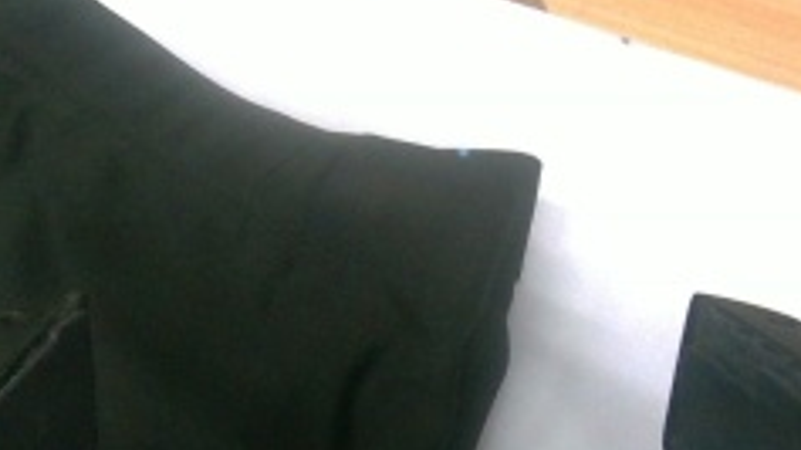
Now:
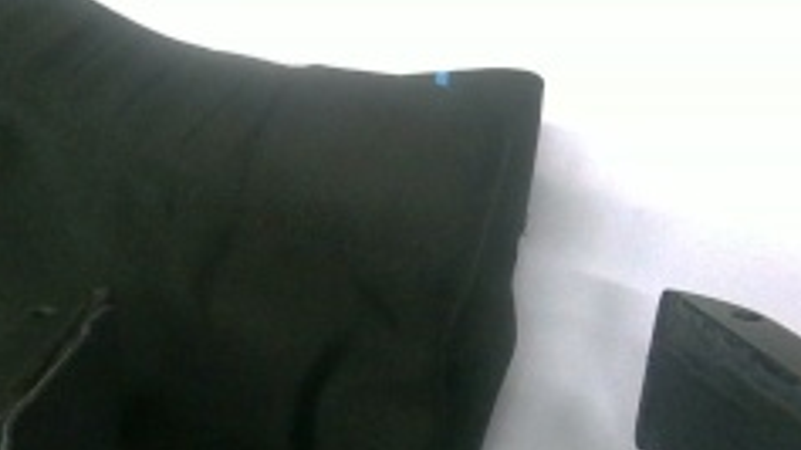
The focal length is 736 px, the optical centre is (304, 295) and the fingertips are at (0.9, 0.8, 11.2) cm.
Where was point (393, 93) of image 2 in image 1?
[426, 160]
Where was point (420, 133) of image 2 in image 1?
[445, 196]
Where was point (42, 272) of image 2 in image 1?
[135, 276]
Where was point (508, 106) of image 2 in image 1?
[512, 179]
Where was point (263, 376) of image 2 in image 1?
[314, 371]
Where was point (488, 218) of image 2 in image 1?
[497, 261]
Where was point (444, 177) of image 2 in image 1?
[463, 232]
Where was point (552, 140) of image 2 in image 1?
[547, 212]
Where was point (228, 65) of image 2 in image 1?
[297, 127]
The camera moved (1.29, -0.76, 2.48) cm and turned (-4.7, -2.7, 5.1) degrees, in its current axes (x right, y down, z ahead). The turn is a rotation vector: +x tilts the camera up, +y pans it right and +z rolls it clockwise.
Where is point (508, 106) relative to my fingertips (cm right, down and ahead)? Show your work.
In image 1: (512, 179)
Lens distortion: small
Without the rotation = (512, 179) rotated by (4.7, 2.7, -5.1) degrees = (540, 94)
Disparity in x = 540 - 508 = 32 px
Pixels from centre = 540 - 304 = 236 px
Depth = (focal length × move right - pixels from centre × move ahead) / disparity = (736 × 1.29 - 236 × 2.48) / 32 = (949.44 - 585.28) / 32 = 364.16 / 32 = 11.4 cm
Right of the camera = (x - centre x) × depth / focal length = (508 - 304) × 11.4 / 736 = 3.2 cm
Down from the camera = (y - centre y) × depth / focal length = (106 - 295) × 11.4 / 736 = -2.9 cm
Offset = (right, down, depth) - fingertips = (3.2, -2.9, 11.4) - (0.9, 0.8, 11.2) = (2.3, -3.7, 0.2) cm
Between the fingers? no
